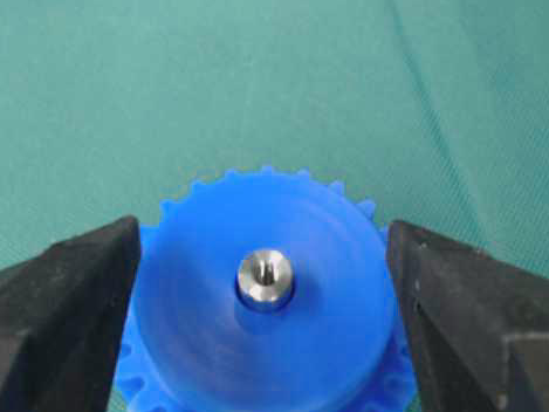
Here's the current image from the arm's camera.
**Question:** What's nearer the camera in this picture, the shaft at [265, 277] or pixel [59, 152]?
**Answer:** Going with the shaft at [265, 277].

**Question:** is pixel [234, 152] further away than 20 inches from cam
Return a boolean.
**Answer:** False

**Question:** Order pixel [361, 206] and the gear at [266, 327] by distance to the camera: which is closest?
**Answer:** The gear at [266, 327] is the nearer one.

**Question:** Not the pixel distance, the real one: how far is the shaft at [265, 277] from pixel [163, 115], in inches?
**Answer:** Roughly 4.0 inches in a straight line.

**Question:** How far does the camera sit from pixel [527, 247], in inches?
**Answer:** 8.8 inches or so.

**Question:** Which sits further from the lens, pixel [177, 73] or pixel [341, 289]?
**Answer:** The more distant is pixel [177, 73].

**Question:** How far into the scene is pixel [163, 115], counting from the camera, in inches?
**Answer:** About 9.8 inches from the camera.

